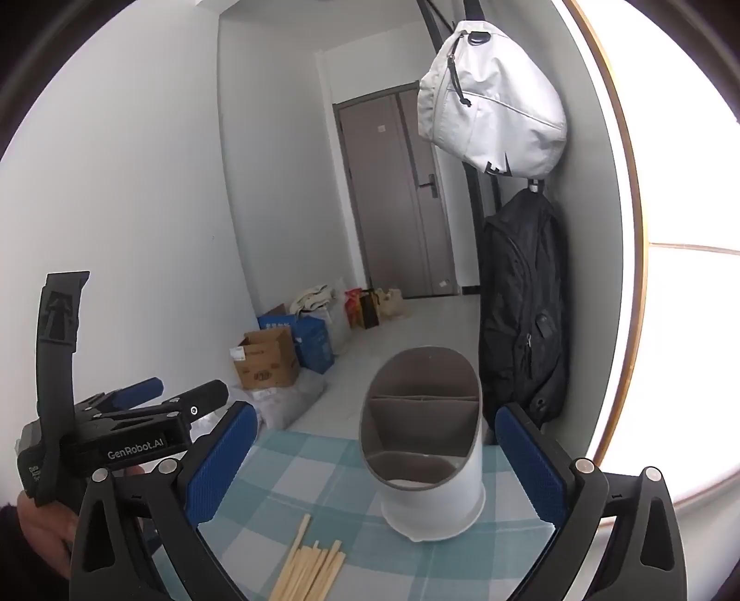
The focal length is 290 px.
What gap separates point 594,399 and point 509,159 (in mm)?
357

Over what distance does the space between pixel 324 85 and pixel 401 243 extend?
1808 mm

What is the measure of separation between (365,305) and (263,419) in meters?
1.14

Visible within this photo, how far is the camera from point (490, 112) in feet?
0.95

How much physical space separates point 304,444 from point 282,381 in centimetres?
84.2

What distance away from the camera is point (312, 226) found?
200.4 centimetres

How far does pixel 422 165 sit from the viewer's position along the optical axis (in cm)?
214.9

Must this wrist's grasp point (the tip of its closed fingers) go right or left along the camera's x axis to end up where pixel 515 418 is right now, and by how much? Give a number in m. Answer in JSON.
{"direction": "right", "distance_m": 0.048}

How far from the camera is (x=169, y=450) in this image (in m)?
0.11

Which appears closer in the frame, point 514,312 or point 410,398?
point 410,398

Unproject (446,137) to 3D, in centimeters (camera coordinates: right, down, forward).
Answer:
(10.1, -27.3, 34.9)

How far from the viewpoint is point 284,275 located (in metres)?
1.69

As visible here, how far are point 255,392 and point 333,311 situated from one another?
2.171 feet

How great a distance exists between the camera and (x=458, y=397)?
23.3cm

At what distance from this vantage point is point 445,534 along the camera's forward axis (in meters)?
0.21

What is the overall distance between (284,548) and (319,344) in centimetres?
129.0

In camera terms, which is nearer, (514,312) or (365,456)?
(365,456)

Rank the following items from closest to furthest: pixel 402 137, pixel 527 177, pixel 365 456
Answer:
1. pixel 365 456
2. pixel 527 177
3. pixel 402 137

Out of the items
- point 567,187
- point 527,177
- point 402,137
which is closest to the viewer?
point 567,187

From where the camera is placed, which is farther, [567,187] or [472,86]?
[567,187]

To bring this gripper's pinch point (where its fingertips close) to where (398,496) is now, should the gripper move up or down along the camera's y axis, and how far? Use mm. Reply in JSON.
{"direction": "down", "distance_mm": 108}

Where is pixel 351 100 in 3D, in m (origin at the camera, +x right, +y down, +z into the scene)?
(-0.249, -2.074, 2.060)

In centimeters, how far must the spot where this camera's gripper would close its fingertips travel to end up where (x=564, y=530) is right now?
9.8

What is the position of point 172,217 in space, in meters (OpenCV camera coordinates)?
(-0.870, -0.444, 0.918)

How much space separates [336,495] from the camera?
31.0 cm

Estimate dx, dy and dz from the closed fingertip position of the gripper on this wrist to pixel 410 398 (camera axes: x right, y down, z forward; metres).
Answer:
(0.028, 0.034, 0.125)

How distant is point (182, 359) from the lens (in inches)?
38.25
